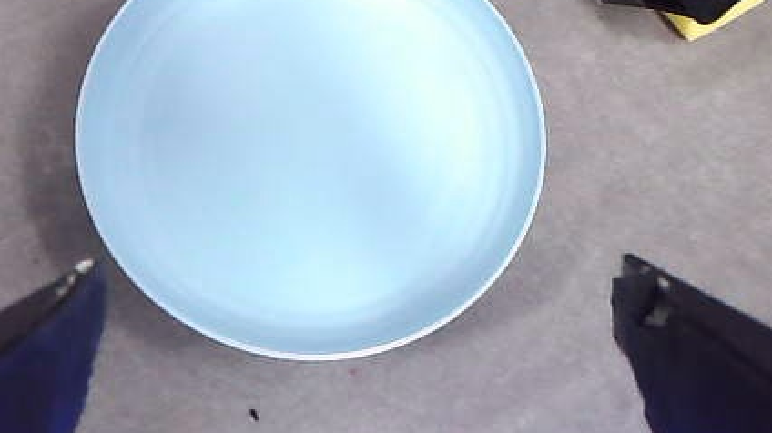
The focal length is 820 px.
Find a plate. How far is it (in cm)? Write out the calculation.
Location: (314, 128)
Endpoints: (77, 140), (543, 140)
Apparent size = 543 − 77 = 466 px
Real size ≈ 20.1 cm
Distance = focal length × real size ÷ apparent size = 820 × 20.1 ÷ 466 = 35.4 cm
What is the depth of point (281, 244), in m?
0.354
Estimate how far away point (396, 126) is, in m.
0.380
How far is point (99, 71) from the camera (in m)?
0.355
